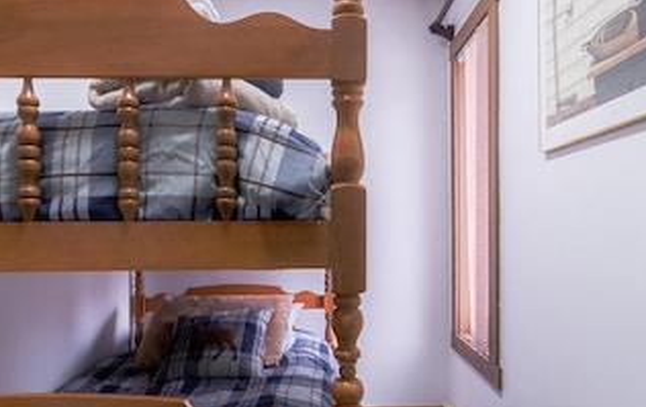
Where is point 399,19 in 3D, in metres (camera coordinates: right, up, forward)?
(0.44, 1.00, 3.26)

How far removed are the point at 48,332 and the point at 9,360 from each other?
0.27 m

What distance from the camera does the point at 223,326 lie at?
2300 millimetres

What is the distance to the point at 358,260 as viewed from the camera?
2.84ft

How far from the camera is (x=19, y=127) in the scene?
35.0 inches

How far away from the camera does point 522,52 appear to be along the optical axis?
79.0 inches

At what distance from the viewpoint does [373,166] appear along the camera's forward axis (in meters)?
3.17

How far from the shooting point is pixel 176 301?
265 centimetres

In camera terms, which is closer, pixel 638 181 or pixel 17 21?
pixel 17 21

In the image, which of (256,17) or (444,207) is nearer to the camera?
(256,17)

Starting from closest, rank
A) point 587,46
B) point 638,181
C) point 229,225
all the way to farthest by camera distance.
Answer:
point 229,225 < point 638,181 < point 587,46

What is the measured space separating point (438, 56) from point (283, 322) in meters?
1.75

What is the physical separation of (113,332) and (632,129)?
8.15ft

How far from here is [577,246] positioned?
1.53 m

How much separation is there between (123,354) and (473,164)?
6.42ft

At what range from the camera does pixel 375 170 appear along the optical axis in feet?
10.4

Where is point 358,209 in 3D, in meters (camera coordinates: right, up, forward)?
(0.06, -0.01, 0.88)

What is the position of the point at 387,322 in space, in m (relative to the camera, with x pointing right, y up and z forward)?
(0.37, -0.68, 3.10)

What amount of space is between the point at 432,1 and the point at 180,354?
7.62ft

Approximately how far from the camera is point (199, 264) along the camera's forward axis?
0.86 m

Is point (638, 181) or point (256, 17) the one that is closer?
point (256, 17)

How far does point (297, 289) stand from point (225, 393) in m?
1.27

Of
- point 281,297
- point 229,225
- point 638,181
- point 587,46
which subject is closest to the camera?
point 229,225
